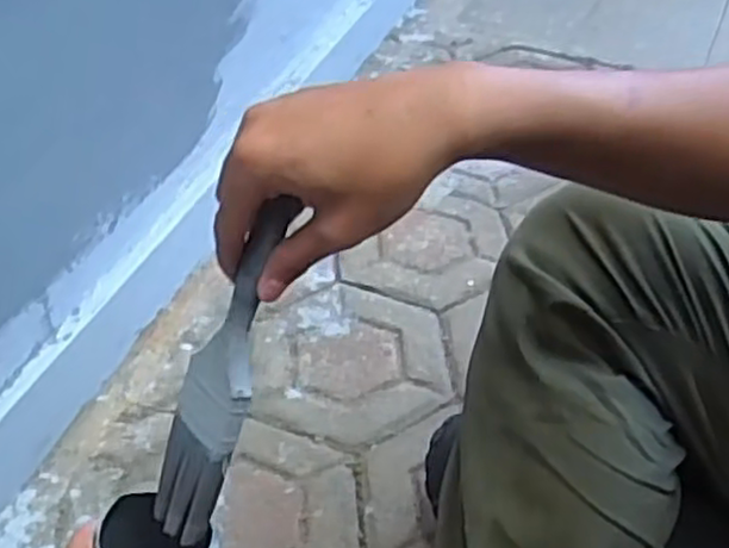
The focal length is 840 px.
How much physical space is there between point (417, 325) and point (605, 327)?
12.82 inches

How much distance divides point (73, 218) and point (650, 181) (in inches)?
19.20

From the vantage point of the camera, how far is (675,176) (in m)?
0.455

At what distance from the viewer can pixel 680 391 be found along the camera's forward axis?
543 millimetres

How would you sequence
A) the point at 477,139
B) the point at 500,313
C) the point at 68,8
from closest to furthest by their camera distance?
1. the point at 477,139
2. the point at 500,313
3. the point at 68,8

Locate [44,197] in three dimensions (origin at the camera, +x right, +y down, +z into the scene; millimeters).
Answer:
(-263, -63, 690)

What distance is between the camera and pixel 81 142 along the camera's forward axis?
724 millimetres

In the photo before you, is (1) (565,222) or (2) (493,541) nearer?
(2) (493,541)

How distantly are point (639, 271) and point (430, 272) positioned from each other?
365 mm

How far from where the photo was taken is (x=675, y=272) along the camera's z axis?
0.559 meters

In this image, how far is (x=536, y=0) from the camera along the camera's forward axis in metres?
1.413

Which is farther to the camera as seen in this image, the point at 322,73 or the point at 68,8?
the point at 322,73

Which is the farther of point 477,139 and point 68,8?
point 68,8

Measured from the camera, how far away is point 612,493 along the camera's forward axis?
1.657ft

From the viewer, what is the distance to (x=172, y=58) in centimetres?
82.2

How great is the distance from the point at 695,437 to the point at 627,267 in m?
0.119

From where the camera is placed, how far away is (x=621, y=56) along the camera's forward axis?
129.7 cm

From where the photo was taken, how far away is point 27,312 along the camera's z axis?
0.695 meters

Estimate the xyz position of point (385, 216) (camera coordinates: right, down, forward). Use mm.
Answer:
(10, -29, 414)

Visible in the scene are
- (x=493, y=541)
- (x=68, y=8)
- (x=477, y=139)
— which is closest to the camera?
(x=477, y=139)

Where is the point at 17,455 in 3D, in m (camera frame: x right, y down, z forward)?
(-0.296, 0.155, 0.715)

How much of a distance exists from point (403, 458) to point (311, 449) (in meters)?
0.081

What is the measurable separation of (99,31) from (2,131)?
0.139m
